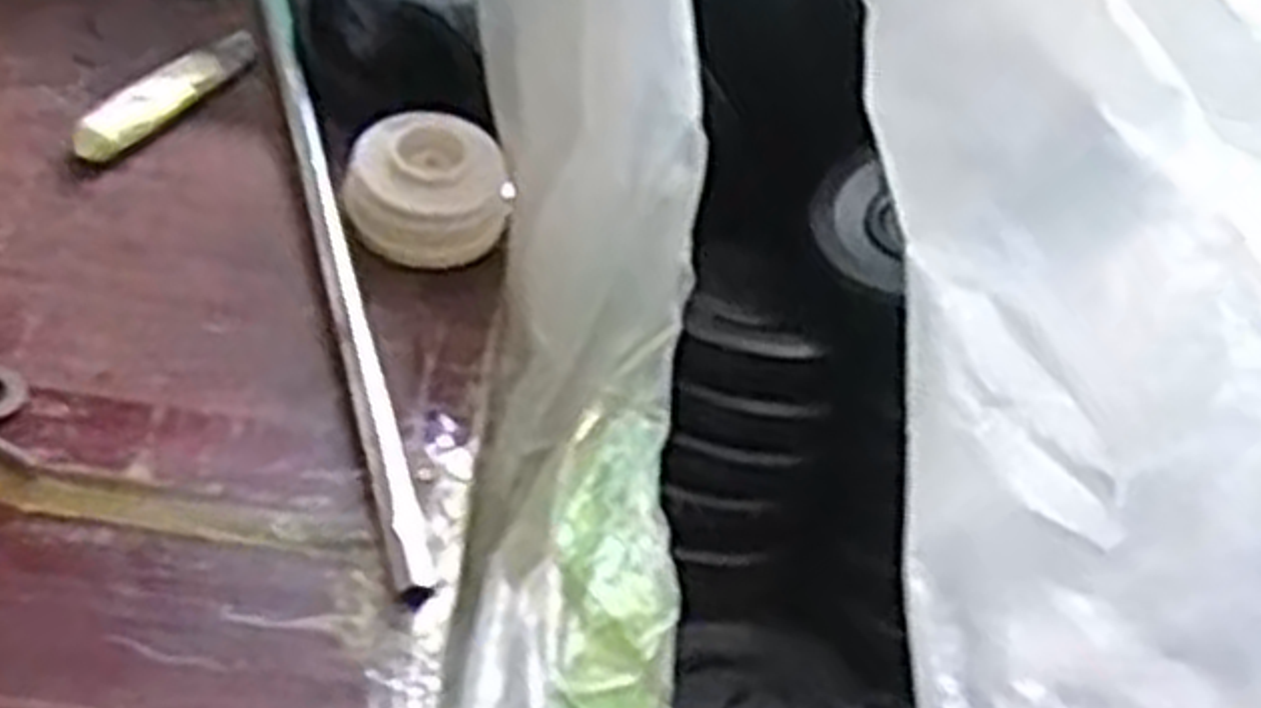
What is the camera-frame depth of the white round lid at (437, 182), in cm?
61.1
